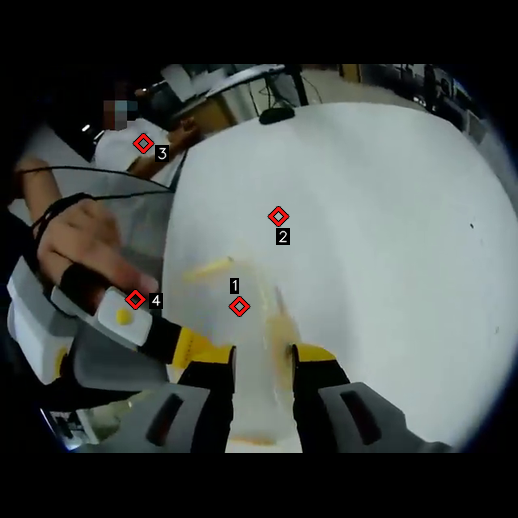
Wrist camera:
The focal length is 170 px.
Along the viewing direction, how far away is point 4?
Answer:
8.3 cm
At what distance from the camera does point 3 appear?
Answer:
57.3 cm
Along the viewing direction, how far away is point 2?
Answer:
23.9 cm
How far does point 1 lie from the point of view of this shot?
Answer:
21.7 cm
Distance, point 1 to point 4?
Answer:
14.6 cm
